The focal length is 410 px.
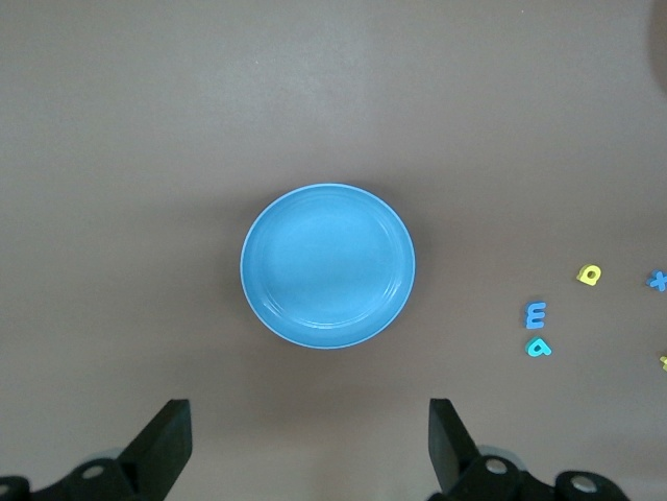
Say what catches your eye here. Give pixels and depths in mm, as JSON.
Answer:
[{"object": "blue plate", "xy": [327, 265], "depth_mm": 476}]

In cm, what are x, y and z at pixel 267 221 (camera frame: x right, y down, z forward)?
(-7.7, -3.7, 44.7)

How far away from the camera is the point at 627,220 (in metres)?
0.50

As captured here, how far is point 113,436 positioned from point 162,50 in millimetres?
473

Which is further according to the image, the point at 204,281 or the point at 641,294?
the point at 641,294

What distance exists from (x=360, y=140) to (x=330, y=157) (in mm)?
37

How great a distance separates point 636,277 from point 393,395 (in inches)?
13.94

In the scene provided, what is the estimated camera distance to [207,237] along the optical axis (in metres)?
0.46

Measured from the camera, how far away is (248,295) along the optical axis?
0.46 meters

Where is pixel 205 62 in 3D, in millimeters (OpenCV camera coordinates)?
(-133, -197, 409)

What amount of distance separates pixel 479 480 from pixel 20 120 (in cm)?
51.3

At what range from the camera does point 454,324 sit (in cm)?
51.9

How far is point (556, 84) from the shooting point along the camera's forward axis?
44.5cm

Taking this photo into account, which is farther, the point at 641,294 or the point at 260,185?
the point at 641,294

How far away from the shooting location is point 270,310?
47.6 centimetres

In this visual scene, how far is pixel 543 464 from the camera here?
0.60 meters

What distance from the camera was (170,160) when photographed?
1.421 ft
